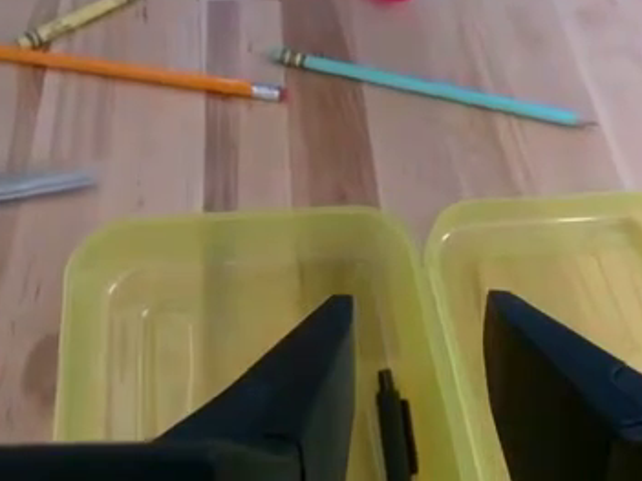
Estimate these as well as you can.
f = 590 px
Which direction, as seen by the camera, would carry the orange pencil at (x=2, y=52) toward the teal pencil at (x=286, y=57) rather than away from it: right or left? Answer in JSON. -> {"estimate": "right"}
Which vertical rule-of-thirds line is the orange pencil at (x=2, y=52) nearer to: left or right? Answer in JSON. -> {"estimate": "left"}
